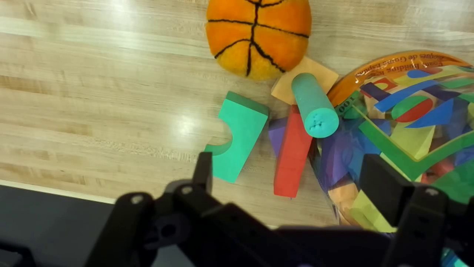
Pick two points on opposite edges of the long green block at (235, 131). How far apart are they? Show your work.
Real span ≈ 15.3 cm
Edge pixels: (216, 176), (250, 99)
Apparent span = √((250 - 216)² + (176 - 99)²) = 84 px
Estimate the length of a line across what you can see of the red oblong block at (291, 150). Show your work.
Real span ≈ 4.0 cm
Edge pixels: (280, 148), (307, 155)
Apparent span = √((307 - 280)² + (155 - 148)²) = 28 px
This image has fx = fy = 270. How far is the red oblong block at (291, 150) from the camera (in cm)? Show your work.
Distance from the camera = focal length × real span / apparent span = 270 × 4.0 / 28 = 38.6 cm
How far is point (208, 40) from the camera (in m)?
0.353
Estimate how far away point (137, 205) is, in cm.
10.1
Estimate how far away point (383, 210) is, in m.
0.135
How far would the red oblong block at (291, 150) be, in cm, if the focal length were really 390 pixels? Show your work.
Distance from the camera = focal length × real span / apparent span = 390 × 4.0 / 28 = 55.7 cm
